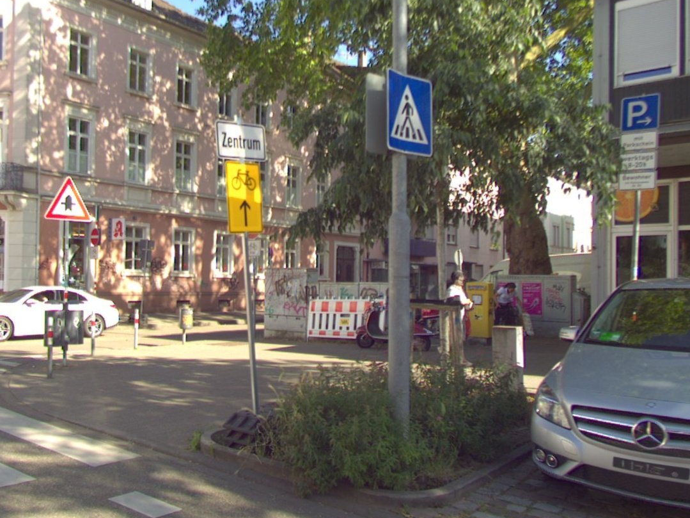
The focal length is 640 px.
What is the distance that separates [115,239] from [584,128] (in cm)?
1920

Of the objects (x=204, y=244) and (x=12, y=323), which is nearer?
(x=12, y=323)

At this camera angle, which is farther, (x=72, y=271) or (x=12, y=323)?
(x=72, y=271)

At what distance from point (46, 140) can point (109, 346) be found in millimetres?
9282

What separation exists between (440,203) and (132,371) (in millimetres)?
6347

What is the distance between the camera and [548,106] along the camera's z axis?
281 inches

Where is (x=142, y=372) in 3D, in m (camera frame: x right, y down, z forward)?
(-3.49, 1.92, 10.65)

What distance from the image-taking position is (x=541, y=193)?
7514 mm

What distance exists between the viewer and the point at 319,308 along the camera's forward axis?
15.8 m

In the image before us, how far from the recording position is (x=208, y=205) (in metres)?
28.2

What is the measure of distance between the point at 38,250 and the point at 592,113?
744 inches

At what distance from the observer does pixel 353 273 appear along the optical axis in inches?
1502

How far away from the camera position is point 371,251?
29.0ft

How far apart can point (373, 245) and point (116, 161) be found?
60.1 feet

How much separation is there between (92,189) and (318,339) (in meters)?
12.5

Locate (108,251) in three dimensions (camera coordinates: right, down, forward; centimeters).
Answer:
(-916, -28, 2370)

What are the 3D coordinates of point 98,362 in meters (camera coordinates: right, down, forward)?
(-5.00, 2.04, 12.39)

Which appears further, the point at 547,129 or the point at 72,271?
the point at 72,271

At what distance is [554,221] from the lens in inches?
291

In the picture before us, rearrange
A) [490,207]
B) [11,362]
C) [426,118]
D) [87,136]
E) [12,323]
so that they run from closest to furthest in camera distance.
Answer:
[426,118] → [490,207] → [11,362] → [12,323] → [87,136]

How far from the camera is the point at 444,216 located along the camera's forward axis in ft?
25.1

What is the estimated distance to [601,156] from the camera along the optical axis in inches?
304

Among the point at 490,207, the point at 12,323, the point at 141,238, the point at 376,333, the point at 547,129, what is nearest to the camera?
the point at 547,129
